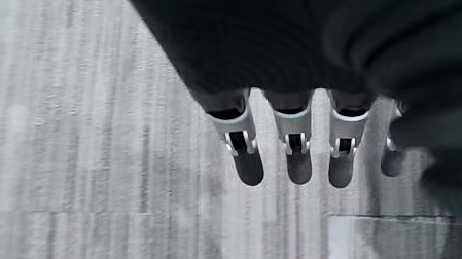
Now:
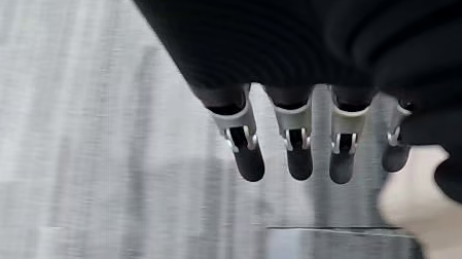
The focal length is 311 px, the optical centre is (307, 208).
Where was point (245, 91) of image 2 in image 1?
on the gripper
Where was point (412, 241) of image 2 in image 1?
[446, 227]
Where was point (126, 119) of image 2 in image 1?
[200, 113]
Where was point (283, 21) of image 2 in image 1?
on the gripper
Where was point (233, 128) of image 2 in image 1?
on the gripper
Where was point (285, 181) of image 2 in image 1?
hidden
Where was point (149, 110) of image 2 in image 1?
hidden
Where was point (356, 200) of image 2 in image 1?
[402, 191]
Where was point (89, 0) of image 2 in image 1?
out of view
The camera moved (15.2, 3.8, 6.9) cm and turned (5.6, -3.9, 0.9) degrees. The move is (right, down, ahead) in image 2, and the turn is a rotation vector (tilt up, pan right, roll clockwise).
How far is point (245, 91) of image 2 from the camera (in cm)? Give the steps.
In image 1: it moves with the camera, so can't triangulate
Depth ~ 11.9 cm
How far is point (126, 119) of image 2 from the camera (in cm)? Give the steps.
In image 1: (200, 113)
Lens distortion: small
With the camera's turn undone = (200, 113) rotated by (-5.6, 3.9, -0.9) degrees = (224, 148)
Shift in x = 224 - 126 = 98 px
Pixels from centre = 224 - 307 = -83 px
Depth = (focal length * move right - pixels from centre * move ahead) / shift = (311 * 15.2 - (-83) * 6.9) / 98 = (4727.2 - (-572.7)) / 98 = 5299.9 / 98 = 54.1 cm
